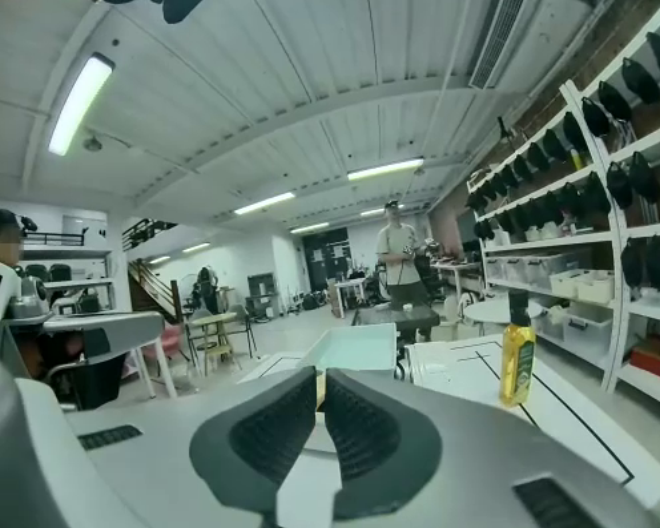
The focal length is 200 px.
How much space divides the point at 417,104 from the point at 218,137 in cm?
260.2

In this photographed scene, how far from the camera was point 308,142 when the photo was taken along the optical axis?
272.6 cm

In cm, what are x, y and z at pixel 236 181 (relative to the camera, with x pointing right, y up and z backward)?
(-171.7, 153.2, -335.5)

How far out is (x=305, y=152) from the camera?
2.954 meters

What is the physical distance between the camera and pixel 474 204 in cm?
245.0

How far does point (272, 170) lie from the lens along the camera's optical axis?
3298mm

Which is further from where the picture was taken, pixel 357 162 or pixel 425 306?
pixel 357 162

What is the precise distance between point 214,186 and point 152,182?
3.625ft

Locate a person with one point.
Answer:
(399, 256)

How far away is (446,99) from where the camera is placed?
201.2 cm

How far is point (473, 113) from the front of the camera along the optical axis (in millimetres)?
2280

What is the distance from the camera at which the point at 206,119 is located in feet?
5.844

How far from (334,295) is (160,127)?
14.104 ft

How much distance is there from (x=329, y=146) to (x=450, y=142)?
2293 millimetres

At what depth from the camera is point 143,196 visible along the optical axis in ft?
8.707

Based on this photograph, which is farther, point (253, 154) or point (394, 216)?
point (253, 154)

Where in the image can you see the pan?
(357,349)

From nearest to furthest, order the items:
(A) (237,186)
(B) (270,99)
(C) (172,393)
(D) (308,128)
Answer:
(C) (172,393)
(B) (270,99)
(D) (308,128)
(A) (237,186)

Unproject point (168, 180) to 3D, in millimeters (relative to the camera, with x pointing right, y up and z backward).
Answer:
(-2510, 1330, -2493)
